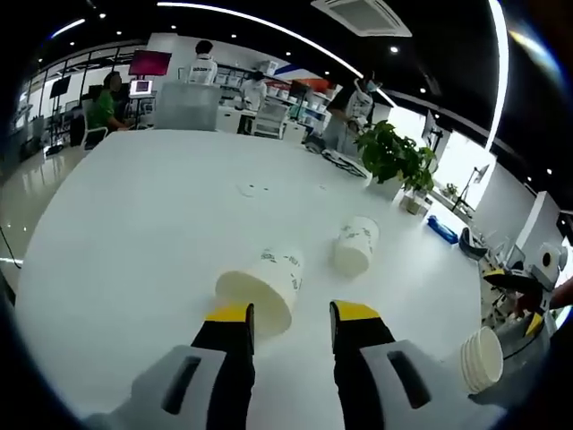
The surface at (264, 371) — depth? 5.0in
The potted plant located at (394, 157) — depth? 23.9in
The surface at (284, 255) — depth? 7.1in
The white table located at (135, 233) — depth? 7.8in
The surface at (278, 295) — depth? 5.2in
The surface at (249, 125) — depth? 105.1in
